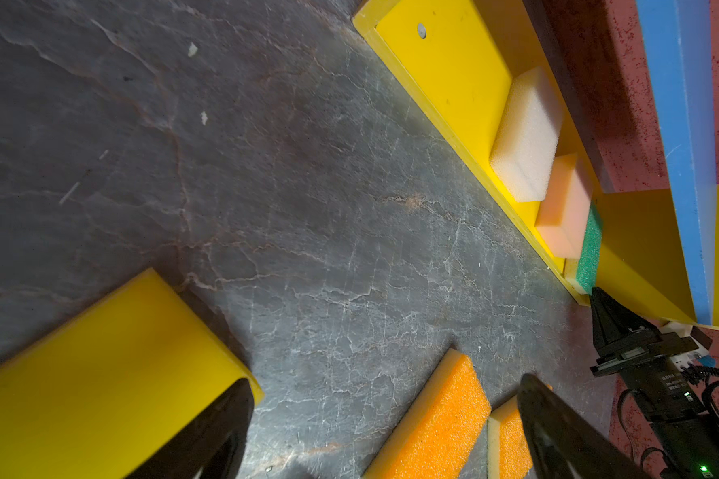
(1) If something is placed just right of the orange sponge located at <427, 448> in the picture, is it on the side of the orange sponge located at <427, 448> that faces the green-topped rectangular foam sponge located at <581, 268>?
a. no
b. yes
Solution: b. yes
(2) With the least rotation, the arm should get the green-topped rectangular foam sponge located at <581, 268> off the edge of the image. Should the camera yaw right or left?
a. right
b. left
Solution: b. left
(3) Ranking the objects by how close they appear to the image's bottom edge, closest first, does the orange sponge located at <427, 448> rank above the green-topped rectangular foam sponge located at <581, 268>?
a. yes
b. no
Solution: a. yes
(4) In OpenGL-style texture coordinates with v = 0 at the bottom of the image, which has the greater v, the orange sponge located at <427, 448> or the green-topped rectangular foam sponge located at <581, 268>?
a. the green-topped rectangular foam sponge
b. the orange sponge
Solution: a. the green-topped rectangular foam sponge
